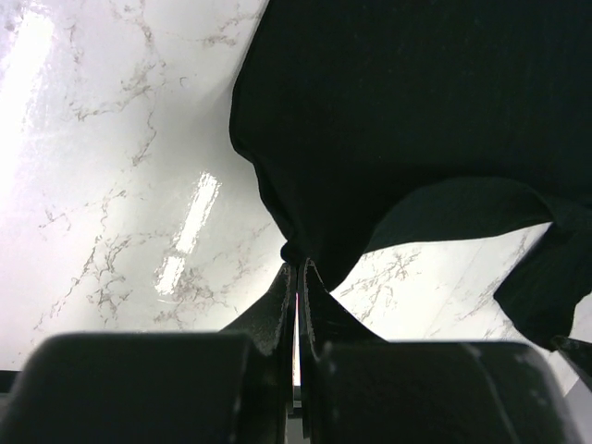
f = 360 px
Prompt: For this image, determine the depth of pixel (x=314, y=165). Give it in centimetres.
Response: 23.3

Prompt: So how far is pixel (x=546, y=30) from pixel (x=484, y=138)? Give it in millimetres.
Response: 88

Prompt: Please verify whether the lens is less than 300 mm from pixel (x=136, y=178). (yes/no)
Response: yes

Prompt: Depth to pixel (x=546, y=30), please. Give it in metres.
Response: 0.271

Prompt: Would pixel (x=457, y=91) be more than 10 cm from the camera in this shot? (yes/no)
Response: yes

